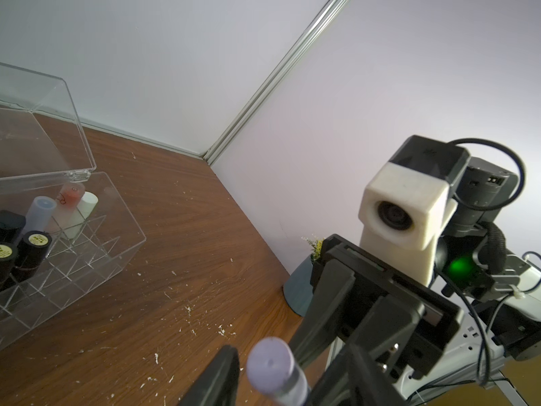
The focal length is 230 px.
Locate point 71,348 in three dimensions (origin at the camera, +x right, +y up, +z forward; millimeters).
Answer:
(-210, -145, 251)

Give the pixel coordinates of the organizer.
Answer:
[119,245]

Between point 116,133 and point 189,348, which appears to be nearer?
point 189,348

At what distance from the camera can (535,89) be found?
1.686 ft

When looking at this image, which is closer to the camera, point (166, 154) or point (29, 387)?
point (29, 387)

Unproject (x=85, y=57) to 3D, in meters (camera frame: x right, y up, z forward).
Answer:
(-0.332, 0.246, 0.468)

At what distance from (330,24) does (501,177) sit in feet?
2.403

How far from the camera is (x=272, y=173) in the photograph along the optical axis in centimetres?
78.3

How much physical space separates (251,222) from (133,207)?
0.389 meters

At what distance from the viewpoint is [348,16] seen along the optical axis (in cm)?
68.9

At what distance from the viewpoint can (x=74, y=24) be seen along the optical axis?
0.429 metres

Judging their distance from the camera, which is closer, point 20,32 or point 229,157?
point 20,32

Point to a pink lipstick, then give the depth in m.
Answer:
(70, 195), 0.273 m

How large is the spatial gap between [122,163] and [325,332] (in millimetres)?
535

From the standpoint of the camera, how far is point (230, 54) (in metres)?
0.639

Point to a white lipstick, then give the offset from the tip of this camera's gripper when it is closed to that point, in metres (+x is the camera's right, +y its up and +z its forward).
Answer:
(86,207), offset (-0.229, 0.051, 0.206)

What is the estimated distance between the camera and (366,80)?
0.669 m

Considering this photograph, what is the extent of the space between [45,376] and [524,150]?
0.933 metres

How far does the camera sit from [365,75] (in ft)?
2.199

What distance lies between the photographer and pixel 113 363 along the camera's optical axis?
0.264m

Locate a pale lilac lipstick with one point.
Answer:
(40, 210)
